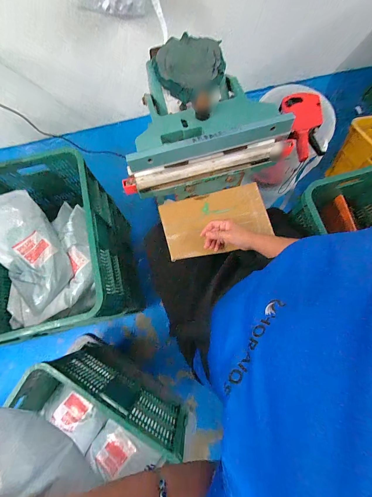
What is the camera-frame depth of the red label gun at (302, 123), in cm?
74.3
